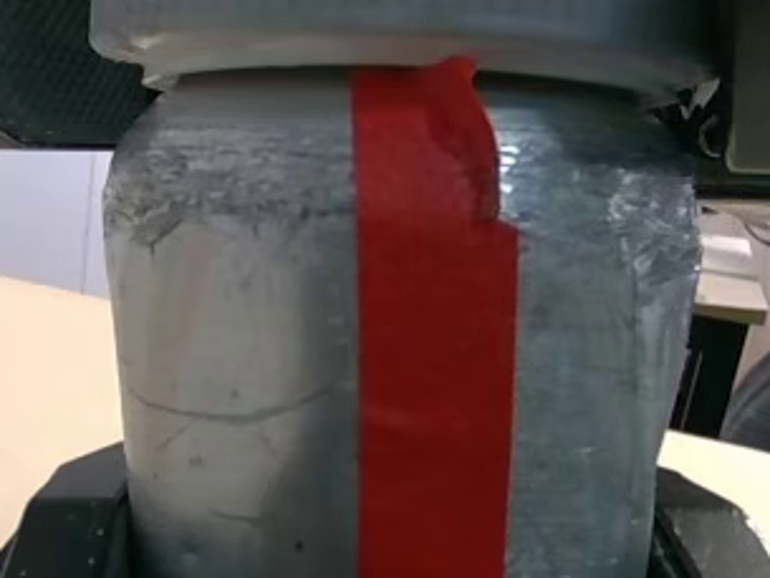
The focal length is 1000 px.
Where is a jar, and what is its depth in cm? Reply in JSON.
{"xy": [402, 533], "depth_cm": 6.4}
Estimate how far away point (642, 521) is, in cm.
7.0
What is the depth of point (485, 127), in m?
0.06
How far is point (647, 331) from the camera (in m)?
0.07
